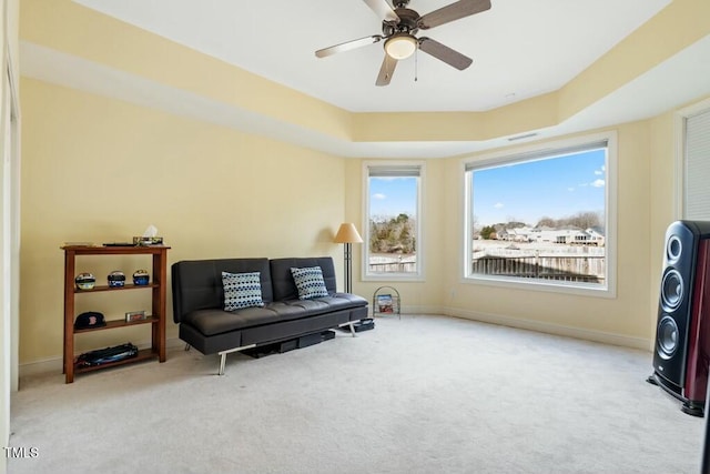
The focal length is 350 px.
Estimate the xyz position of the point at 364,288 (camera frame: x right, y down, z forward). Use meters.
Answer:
(0.14, 0.78, 5.36)

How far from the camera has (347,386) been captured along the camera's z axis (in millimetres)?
2750

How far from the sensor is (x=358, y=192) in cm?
538

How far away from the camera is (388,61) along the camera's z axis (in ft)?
8.77

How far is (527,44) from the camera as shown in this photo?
9.70 ft

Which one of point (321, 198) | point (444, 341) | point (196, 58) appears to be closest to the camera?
point (196, 58)

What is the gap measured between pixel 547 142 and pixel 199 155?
418 cm

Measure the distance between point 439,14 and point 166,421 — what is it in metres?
3.04

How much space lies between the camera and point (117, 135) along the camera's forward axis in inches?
130

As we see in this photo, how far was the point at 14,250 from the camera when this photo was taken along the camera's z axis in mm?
2498

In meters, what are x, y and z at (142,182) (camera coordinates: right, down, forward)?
(-2.10, -0.54, 3.46)

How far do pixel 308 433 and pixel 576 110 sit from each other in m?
3.77

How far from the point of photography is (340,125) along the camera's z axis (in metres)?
4.44

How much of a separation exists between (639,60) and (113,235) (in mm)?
4710

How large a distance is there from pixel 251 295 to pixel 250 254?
876mm

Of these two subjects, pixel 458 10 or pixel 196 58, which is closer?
pixel 458 10

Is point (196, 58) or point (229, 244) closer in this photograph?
point (196, 58)

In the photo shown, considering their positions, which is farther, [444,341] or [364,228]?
[364,228]

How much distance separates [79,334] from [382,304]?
3511mm

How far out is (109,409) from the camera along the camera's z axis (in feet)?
7.71

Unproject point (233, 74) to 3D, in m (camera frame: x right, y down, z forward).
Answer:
(-1.18, -1.57, 3.40)

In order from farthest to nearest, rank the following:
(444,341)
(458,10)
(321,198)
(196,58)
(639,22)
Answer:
(321,198), (444,341), (196,58), (639,22), (458,10)

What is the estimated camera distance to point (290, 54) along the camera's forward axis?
3.19 meters
